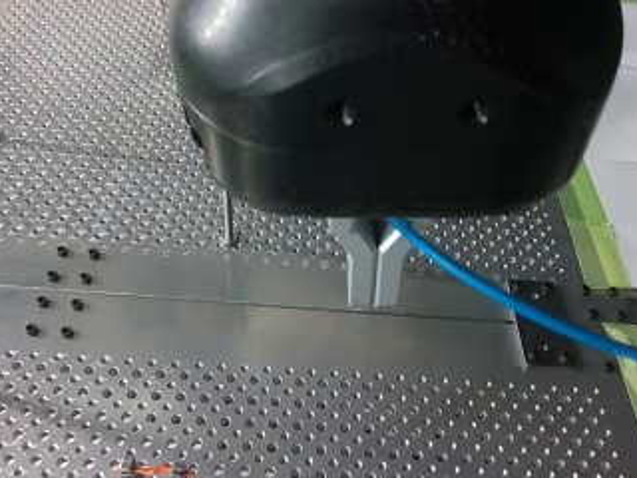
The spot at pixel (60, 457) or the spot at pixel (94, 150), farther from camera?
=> The spot at pixel (94, 150)
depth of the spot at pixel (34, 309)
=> 55 centimeters
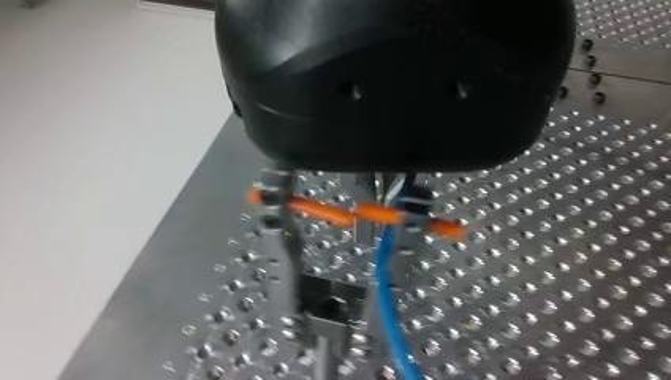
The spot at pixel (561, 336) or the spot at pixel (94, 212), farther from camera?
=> The spot at pixel (94, 212)
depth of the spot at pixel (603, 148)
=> 36 centimeters
